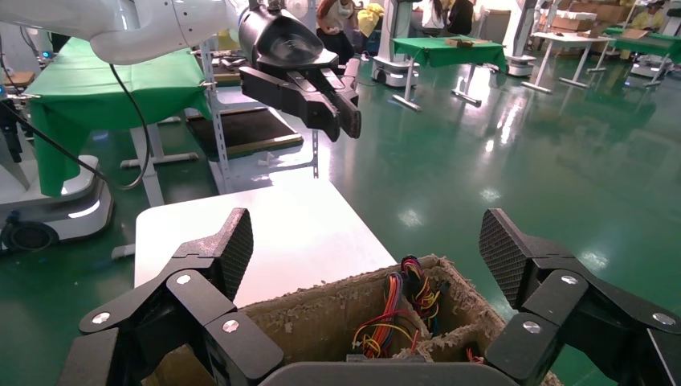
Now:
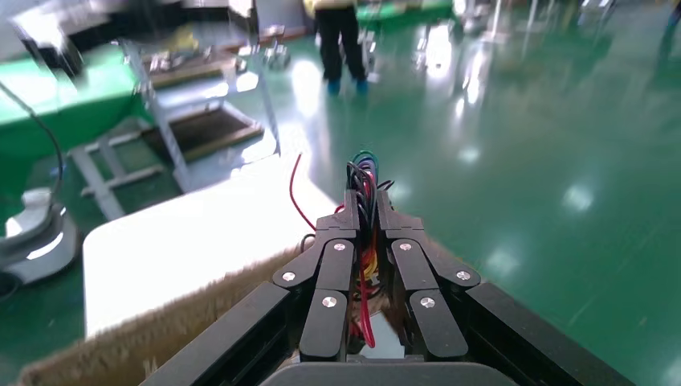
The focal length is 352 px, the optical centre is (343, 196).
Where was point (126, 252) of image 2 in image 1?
[175, 237]
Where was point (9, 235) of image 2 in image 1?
[61, 195]
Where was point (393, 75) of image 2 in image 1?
[430, 105]
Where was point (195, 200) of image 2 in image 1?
[241, 202]
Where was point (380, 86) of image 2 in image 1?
[416, 114]
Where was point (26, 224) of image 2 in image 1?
[73, 186]
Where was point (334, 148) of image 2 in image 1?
[365, 166]
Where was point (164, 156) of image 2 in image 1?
[205, 145]
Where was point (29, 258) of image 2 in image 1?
[68, 218]
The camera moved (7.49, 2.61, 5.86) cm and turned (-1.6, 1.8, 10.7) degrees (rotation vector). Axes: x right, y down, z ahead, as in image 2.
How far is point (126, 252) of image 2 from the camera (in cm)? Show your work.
In image 1: (175, 237)
Lens distortion: small
With the camera's turn undone = (175, 237) rotated by (1.6, -1.8, -10.7) degrees = (172, 259)
Parallax in x = 172 - 126 = 46 px
Pixels from centre = 172 - 343 = -171 px
Depth = (focal length × move right - pixels from centre × move ahead) / parallax = (352 × 7.49 - (-171) × 5.86) / 46 = (2636.48 - (-1002.06)) / 46 = 3638.54 / 46 = 79.1 cm
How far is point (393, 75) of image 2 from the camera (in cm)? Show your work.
In image 1: (430, 105)
Lens distortion: small
With the camera's turn undone = (430, 105) rotated by (1.6, -1.8, -10.7) degrees = (400, 81)
Parallax in x = 400 - 393 = 7 px, too small to triangulate
Depth ≈ 292.0 cm
